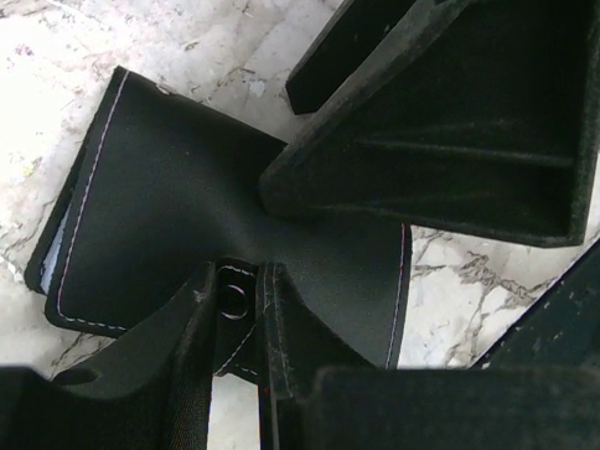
Which has the lower depth value, the spot at (320, 72) or the spot at (435, 293)?
=> The spot at (320, 72)
Which is the more faraway one, the spot at (27, 212) or the spot at (301, 39)?
=> The spot at (301, 39)
Checking: how far is the spot at (403, 159) from my camera right now in mm?
=> 136 mm
Compute the norm of the vector from the spot at (320, 72) to the spot at (435, 293). Use mm.
=> 108 mm
Would you say the spot at (97, 119) sits under 210 mm away from the camera? (yes/no)
=> Yes
Need depth of the spot at (148, 311) from the camera. Use mm.
=> 152 mm
